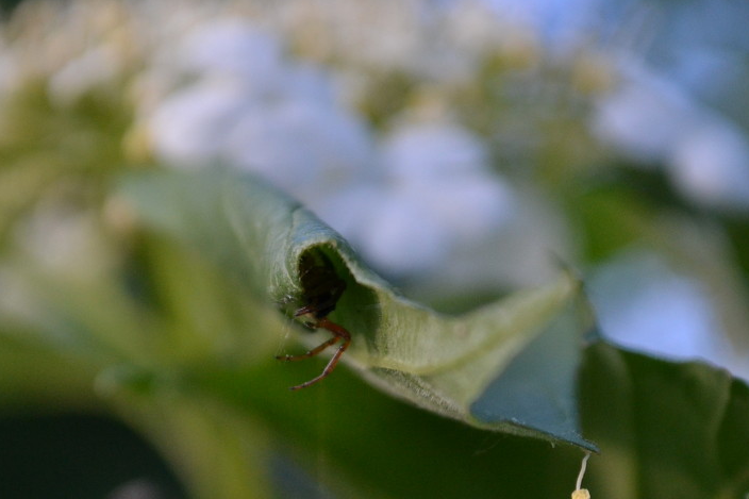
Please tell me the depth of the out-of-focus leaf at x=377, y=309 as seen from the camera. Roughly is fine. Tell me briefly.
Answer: Looks like 130 mm.
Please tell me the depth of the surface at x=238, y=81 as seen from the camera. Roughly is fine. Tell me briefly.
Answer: Looks like 191 mm.
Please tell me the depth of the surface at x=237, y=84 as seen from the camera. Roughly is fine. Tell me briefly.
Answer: Looks like 191 mm.
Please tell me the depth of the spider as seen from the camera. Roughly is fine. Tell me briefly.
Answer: Looks like 134 mm.
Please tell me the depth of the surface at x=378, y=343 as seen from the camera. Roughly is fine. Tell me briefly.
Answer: Looks like 130 mm.
